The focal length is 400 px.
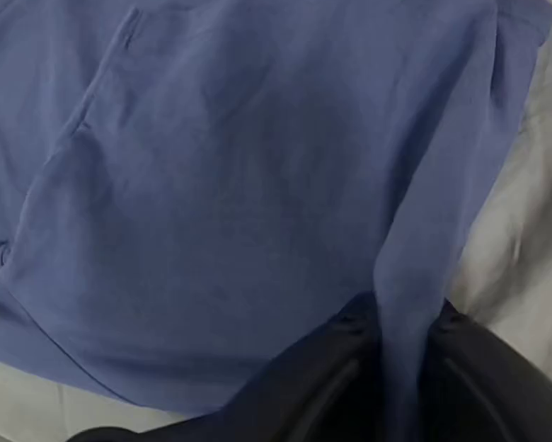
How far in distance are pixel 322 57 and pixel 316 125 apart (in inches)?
1.10

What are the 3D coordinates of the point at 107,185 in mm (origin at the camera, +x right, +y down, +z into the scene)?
(-75, -12, 172)

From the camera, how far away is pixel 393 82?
0.129m

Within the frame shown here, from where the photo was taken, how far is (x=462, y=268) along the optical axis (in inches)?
4.61

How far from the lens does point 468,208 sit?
0.379 feet

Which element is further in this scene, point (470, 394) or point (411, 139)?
point (411, 139)

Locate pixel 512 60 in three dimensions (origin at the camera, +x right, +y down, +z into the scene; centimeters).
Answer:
(8.2, -5.5, 11.6)

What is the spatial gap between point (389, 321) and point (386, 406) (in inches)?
0.90

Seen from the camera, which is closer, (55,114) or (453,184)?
(453,184)

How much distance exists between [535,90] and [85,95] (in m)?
0.200

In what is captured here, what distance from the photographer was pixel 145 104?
16.9 centimetres

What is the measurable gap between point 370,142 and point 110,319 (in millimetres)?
127

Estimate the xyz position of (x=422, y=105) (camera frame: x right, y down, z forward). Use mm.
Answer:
(48, -38, 124)

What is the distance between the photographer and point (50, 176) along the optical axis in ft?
0.599

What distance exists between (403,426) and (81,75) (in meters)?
0.208

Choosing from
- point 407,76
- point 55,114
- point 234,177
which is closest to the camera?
point 407,76

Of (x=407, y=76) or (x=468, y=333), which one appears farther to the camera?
(x=407, y=76)

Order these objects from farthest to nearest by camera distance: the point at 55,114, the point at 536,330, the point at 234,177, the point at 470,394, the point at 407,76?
the point at 55,114, the point at 234,177, the point at 407,76, the point at 536,330, the point at 470,394

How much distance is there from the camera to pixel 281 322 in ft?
0.453

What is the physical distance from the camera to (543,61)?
0.372 ft

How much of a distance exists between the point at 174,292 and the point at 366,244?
0.076m

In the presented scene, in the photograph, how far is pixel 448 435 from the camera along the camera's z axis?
76mm

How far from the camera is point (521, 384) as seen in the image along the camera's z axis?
62 millimetres
